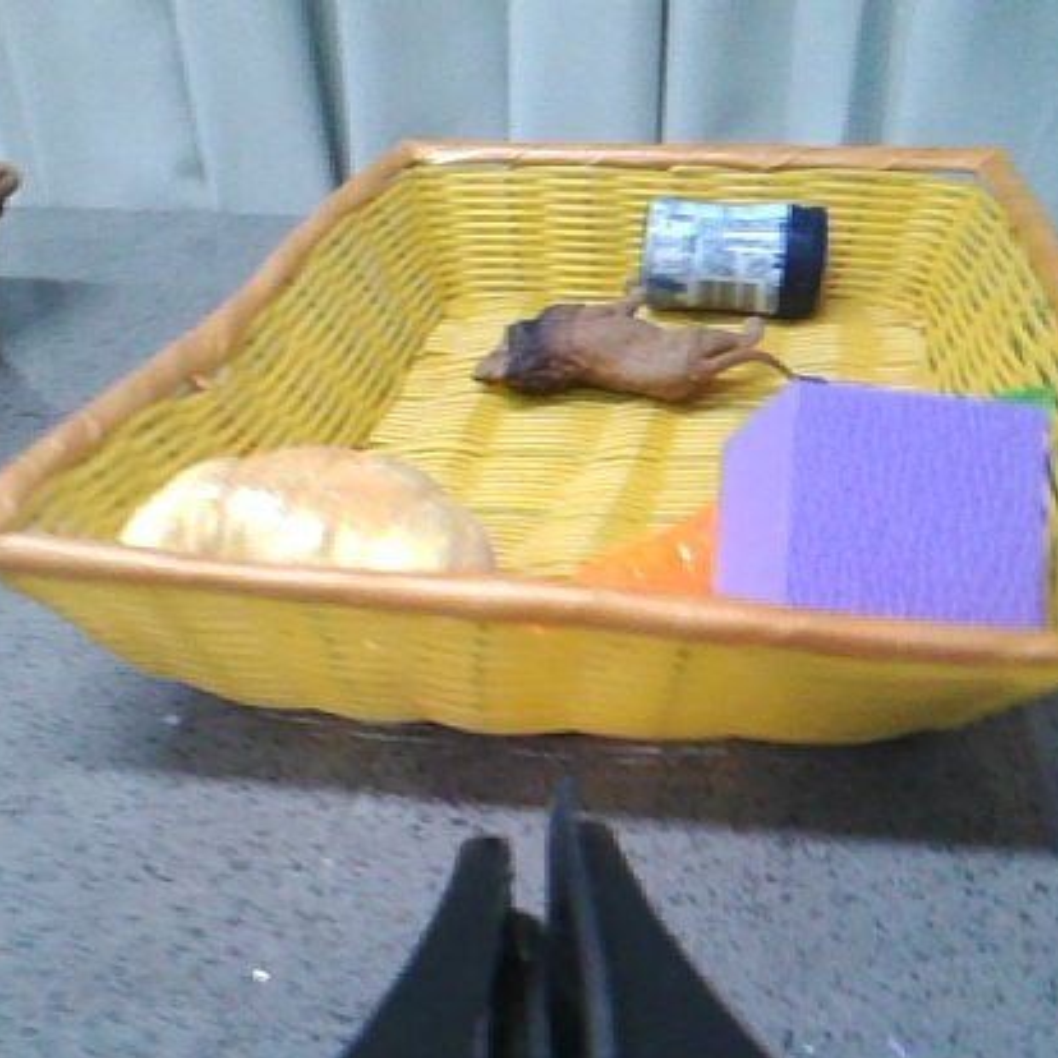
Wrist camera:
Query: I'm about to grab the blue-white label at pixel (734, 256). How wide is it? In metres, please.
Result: 0.060 metres.
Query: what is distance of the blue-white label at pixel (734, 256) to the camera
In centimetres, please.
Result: 53.9 centimetres.
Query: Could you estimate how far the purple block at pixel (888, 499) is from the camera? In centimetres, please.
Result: 28.4 centimetres.
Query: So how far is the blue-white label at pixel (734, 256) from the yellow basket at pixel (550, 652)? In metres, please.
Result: 0.314 metres.
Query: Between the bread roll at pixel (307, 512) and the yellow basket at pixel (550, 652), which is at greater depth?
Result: The bread roll.
